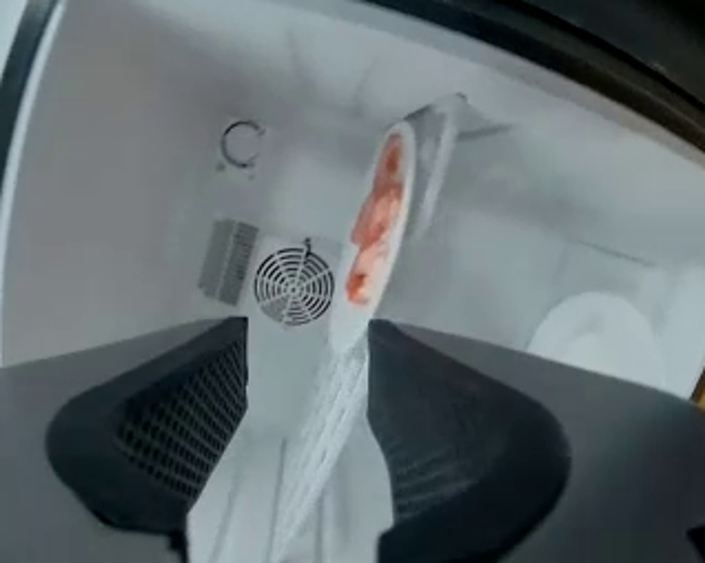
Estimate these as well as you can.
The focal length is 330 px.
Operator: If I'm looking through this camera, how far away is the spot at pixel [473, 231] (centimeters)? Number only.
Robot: 35.2
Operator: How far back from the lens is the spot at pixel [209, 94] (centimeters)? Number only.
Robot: 23.5
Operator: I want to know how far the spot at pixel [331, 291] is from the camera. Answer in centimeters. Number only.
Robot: 34.4
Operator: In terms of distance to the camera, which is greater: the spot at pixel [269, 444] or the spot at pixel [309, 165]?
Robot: spot at pixel [269, 444]
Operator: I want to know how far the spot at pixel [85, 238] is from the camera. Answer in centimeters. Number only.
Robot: 16.9
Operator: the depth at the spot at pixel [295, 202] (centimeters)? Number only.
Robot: 31.7
